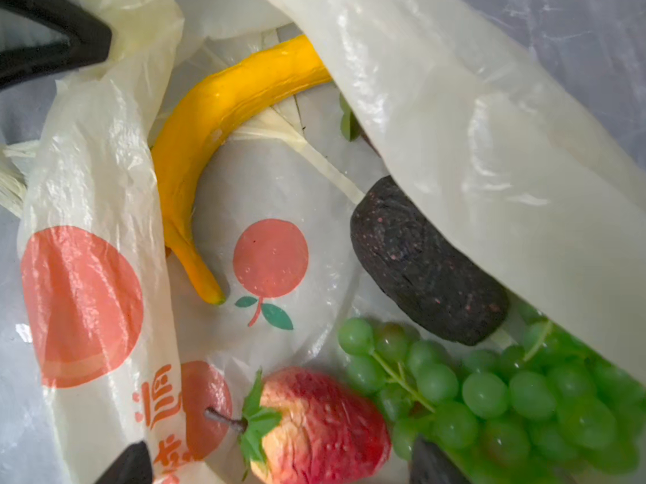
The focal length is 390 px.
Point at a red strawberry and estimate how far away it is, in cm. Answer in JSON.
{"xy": [317, 433], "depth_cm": 16.4}
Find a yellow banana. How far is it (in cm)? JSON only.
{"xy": [226, 112], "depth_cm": 21.2}
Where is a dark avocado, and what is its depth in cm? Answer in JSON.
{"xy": [424, 261], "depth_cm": 17.5}
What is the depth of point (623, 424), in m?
0.158
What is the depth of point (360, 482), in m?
0.192
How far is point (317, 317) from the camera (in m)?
0.217
